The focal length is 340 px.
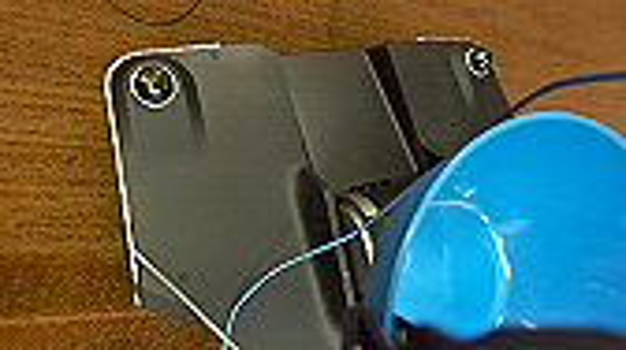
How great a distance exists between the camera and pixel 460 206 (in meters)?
0.18

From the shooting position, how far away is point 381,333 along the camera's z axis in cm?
13.2

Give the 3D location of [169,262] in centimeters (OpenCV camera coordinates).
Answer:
(-16.2, 9.9, 38.2)

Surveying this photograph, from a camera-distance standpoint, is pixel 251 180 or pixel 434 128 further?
pixel 434 128

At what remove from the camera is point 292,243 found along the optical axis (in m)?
0.42

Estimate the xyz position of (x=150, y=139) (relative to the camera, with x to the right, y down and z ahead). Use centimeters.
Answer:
(-19.7, -4.3, 41.0)

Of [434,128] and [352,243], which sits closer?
[352,243]

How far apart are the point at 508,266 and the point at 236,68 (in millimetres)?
402

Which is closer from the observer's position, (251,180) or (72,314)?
(251,180)

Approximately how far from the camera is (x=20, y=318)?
1.533 feet

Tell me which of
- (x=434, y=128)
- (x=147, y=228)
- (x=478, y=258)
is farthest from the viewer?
(x=434, y=128)

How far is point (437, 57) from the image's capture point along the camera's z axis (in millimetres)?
589

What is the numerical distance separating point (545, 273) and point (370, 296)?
12.2cm

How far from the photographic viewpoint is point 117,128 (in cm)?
40.1

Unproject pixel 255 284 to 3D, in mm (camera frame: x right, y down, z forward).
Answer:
(-67, 129, 396)

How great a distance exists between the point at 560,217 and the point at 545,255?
0.076ft

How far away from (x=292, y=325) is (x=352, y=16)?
0.57 metres

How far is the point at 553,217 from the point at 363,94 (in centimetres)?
40.8

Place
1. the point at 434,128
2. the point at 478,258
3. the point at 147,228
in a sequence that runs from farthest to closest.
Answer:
the point at 434,128, the point at 147,228, the point at 478,258

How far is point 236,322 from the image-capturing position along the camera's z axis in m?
0.41

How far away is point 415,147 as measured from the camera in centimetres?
53.5

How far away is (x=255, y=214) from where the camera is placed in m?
0.42

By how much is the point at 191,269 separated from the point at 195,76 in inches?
9.75
